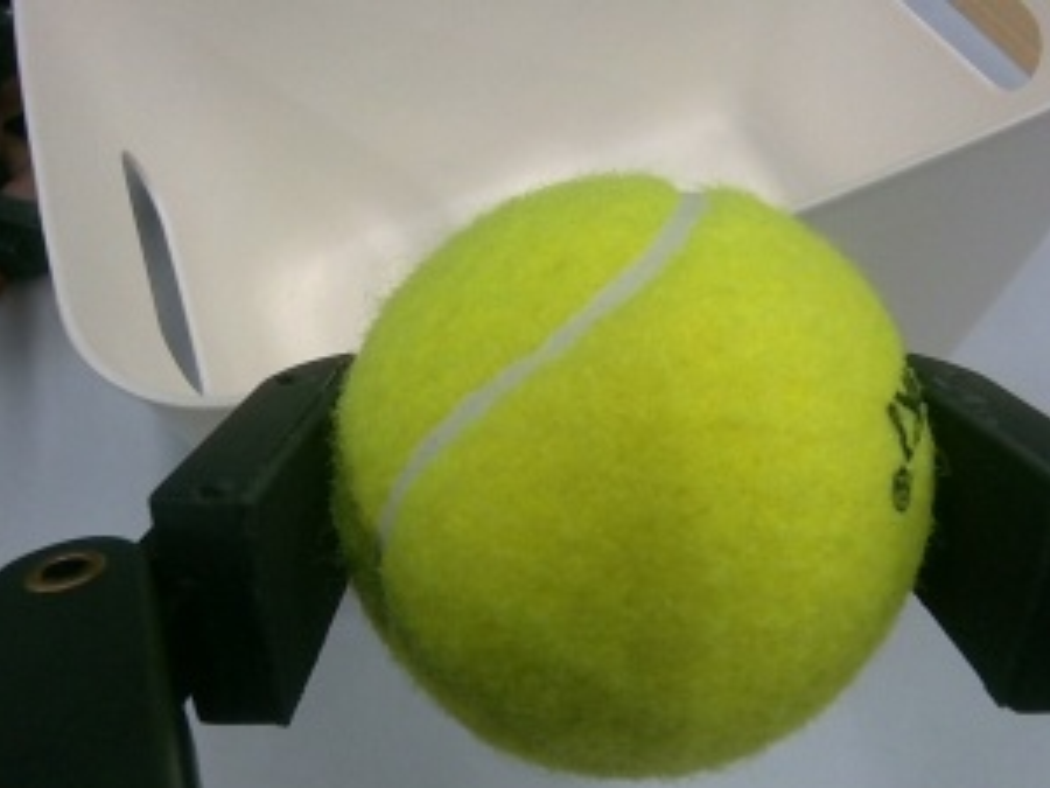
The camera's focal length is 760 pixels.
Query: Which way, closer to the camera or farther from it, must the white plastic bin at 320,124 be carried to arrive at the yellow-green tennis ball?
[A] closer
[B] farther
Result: [A] closer
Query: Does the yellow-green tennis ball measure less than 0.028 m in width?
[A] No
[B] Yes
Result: [A] No
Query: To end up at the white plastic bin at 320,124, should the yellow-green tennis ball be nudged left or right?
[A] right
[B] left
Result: [B] left
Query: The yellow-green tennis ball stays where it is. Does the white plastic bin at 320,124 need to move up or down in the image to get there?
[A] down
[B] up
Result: [A] down
